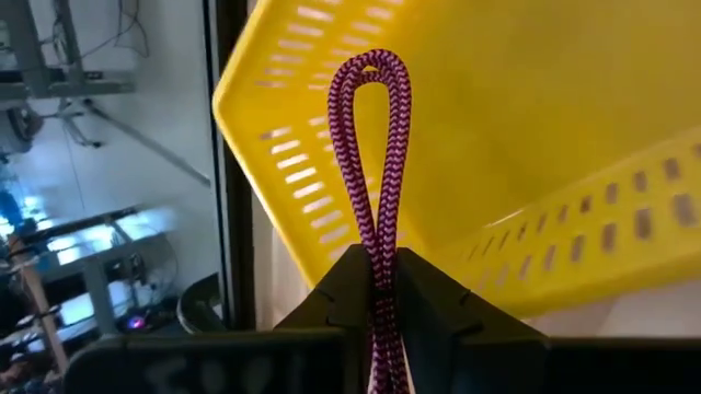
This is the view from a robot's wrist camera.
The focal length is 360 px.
Prompt: What's the distance between the gripper's fingertips and the yellow basket near [526, 130], in meters? Round it. Just the number.
Response: 0.07

